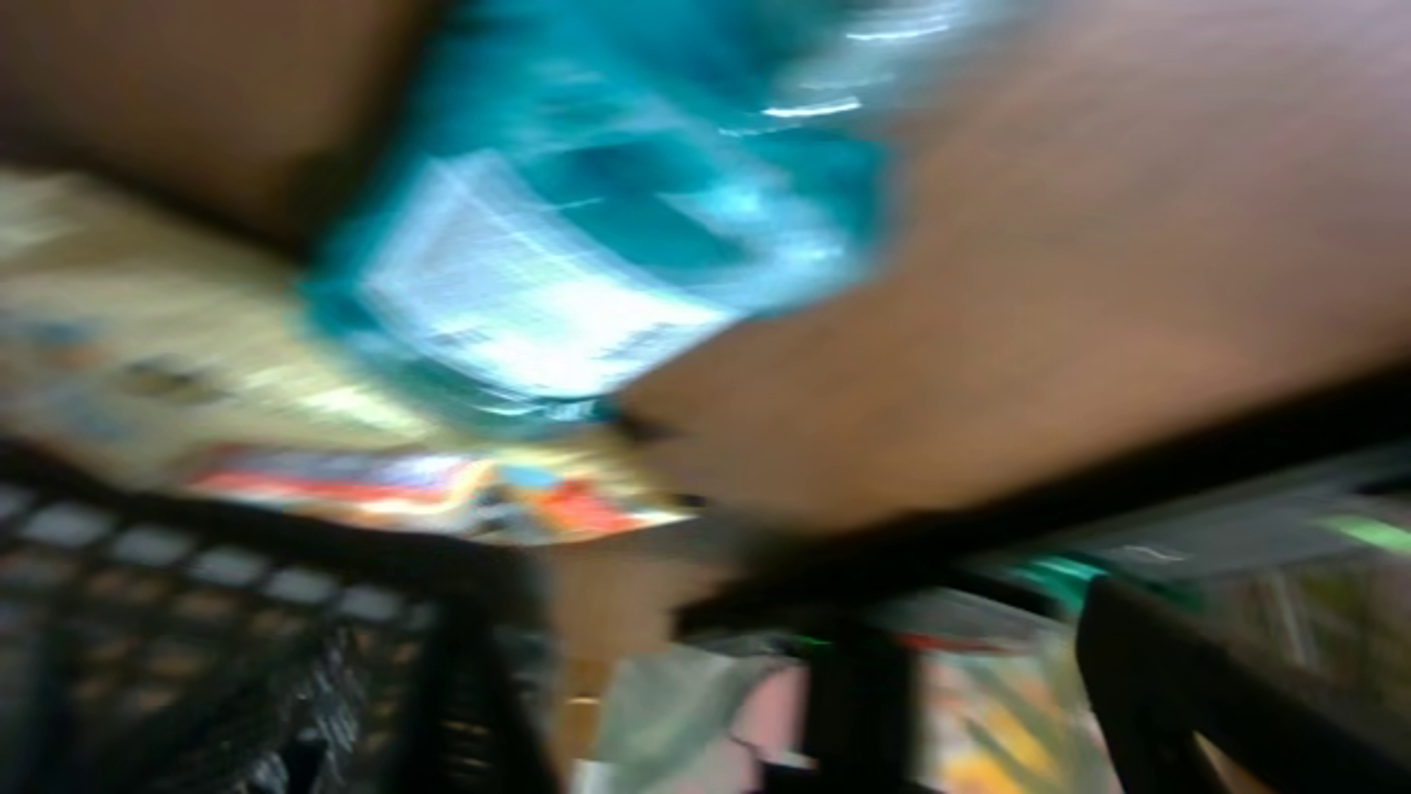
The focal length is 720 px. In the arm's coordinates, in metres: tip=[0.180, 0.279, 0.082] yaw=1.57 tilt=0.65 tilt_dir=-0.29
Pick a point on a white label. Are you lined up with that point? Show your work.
White label: at (516, 301)
Spot straight below the gripper: (772, 301)
Offset right in the image ≈ -0.049 m
Offset up in the image ≈ -0.013 m
Image right, in the arm's axes = (cos(yaw), sin(yaw)) = (cos(1.57), sin(1.57)) = (0.001, 1.000)
Image up, in the arm's axes = (-sin(yaw), cos(yaw)) = (-1.000, 0.001)
Move = offset right * image right + offset up * image up = -0.049 * (0.001, 1.000) + (-0.013) * (-1.000, 0.001) = (0.013, -0.049) m
Target = tip + move = (0.180, 0.279) + (0.013, -0.049) = (0.193, 0.230) m
Length of the move = sqrt(0.013^2 + (-0.049)^2) = 0.051 m
Lined up (within 0.02 m)? 0.051 >= 0.02, so no
